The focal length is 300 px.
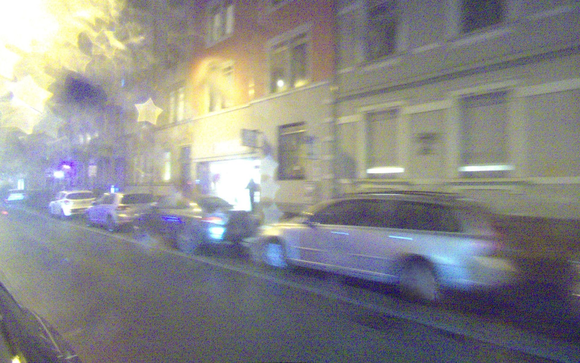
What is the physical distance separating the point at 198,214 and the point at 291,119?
5571 mm

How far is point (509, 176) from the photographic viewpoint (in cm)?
690

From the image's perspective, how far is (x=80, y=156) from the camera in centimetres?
2734

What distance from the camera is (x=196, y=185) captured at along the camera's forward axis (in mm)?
15846

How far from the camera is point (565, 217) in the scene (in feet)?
20.6

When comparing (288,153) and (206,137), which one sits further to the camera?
(206,137)

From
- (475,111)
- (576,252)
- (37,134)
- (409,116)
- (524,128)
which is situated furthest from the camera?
(37,134)

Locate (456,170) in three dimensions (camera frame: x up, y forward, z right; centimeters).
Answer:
(25, 768, 435)

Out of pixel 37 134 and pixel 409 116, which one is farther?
pixel 37 134

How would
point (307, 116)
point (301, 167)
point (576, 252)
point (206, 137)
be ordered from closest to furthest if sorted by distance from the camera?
1. point (576, 252)
2. point (307, 116)
3. point (301, 167)
4. point (206, 137)

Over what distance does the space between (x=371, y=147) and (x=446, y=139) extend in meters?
2.20

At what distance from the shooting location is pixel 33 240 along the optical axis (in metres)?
8.91

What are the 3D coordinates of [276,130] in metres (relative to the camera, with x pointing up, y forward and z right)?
(1.90, 11.79, -0.34)

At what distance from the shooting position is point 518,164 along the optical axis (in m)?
6.84

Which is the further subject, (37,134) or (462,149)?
(37,134)

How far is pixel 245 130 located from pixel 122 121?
646 inches

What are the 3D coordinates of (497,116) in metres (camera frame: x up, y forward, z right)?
(1.51, 7.28, 5.11)

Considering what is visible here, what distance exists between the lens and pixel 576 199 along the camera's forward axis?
621cm

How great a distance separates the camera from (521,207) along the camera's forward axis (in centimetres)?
678

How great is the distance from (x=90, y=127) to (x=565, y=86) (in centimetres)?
3363

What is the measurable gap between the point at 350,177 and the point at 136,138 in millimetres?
16840

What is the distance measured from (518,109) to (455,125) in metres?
1.29

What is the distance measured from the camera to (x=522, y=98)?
6831mm
